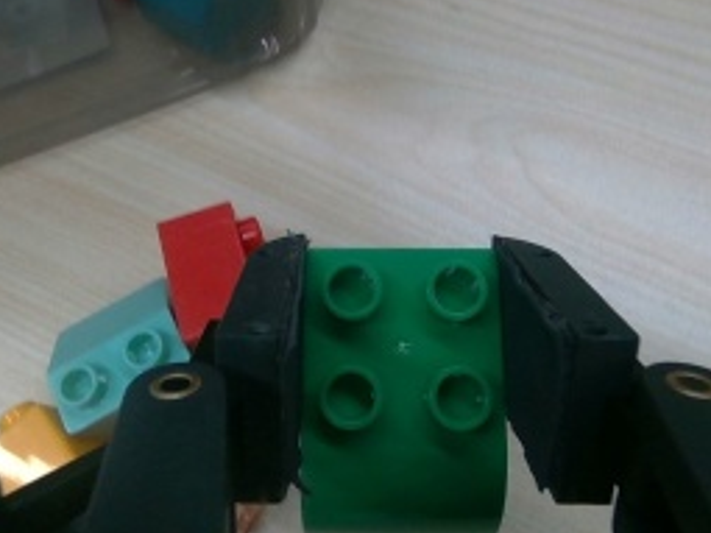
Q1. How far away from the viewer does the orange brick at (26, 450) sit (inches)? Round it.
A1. 5 in

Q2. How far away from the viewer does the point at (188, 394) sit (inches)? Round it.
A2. 3 in

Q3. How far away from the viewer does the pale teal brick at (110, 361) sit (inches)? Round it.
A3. 5 in

